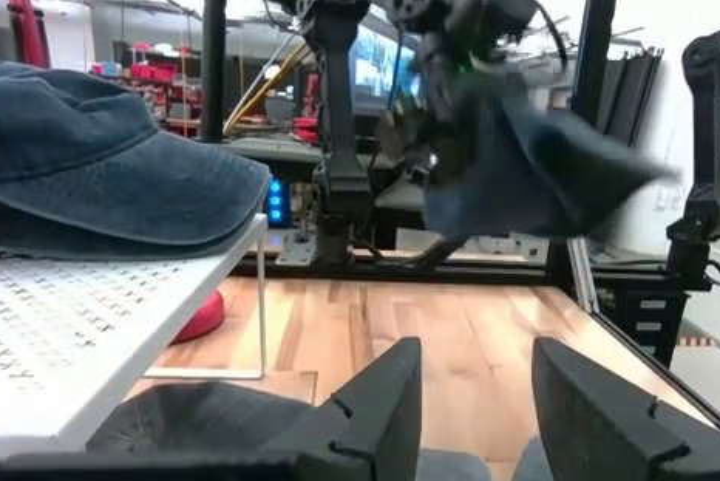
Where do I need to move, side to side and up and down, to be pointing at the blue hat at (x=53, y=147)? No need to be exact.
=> About 0.19 metres to the left and 0.03 metres up.
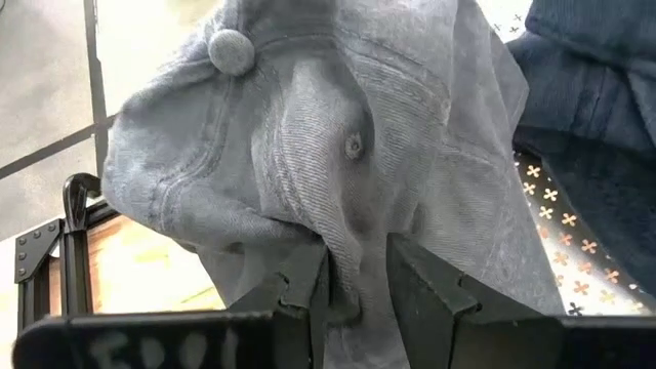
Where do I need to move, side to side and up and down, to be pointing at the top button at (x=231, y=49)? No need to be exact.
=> About 0.05 metres to the left and 0.06 metres up.
